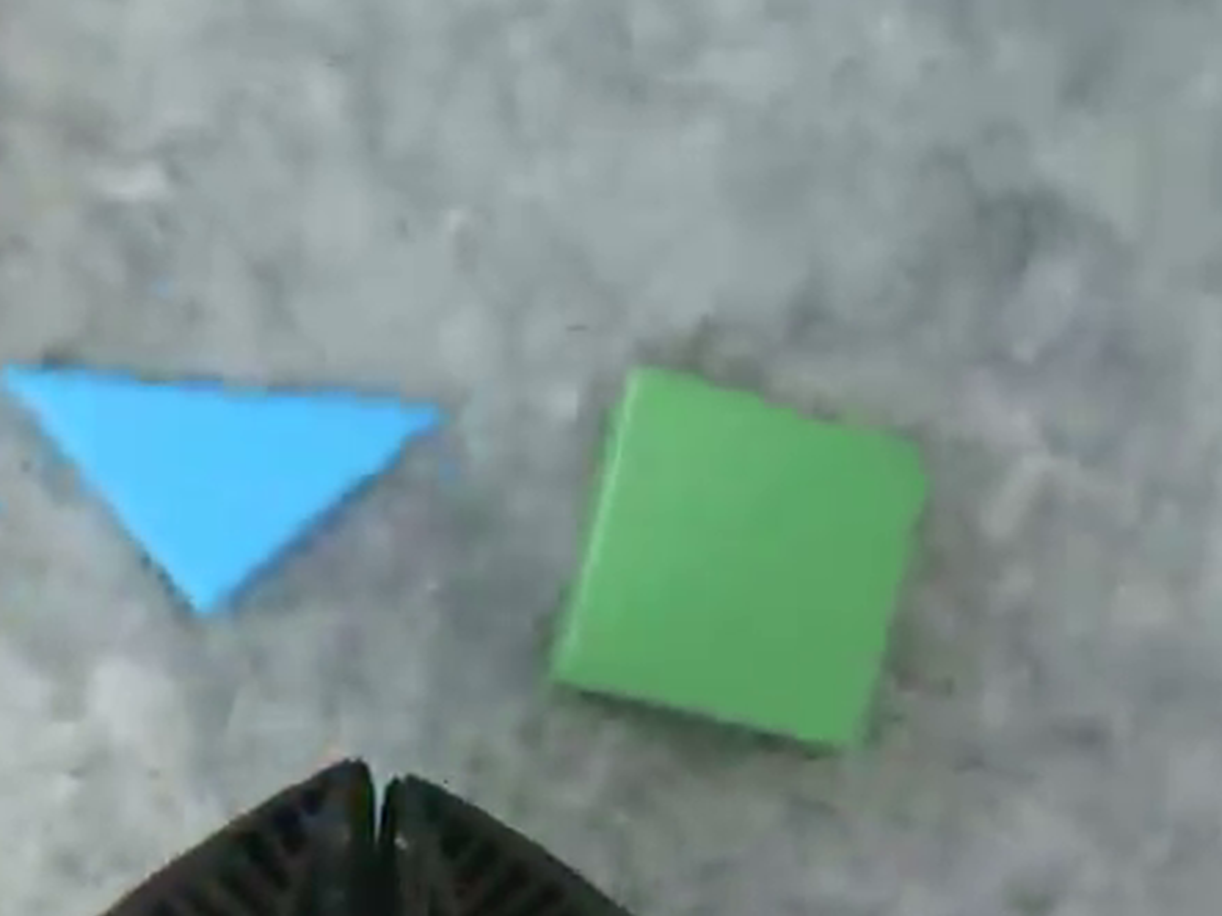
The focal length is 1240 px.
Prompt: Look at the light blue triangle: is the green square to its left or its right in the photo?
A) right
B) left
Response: A)

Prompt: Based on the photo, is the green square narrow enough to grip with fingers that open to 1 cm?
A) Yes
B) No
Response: B)

